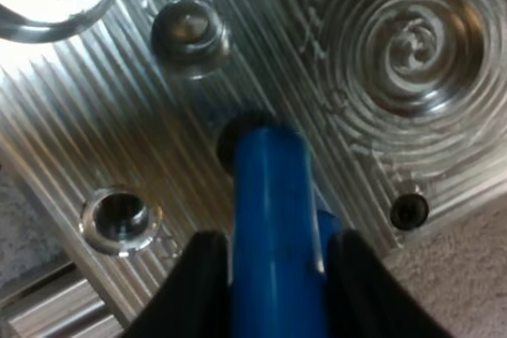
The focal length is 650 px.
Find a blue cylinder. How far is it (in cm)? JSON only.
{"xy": [278, 287], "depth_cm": 9.8}
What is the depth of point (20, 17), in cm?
14.4
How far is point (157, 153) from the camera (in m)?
0.15
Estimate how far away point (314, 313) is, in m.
0.10
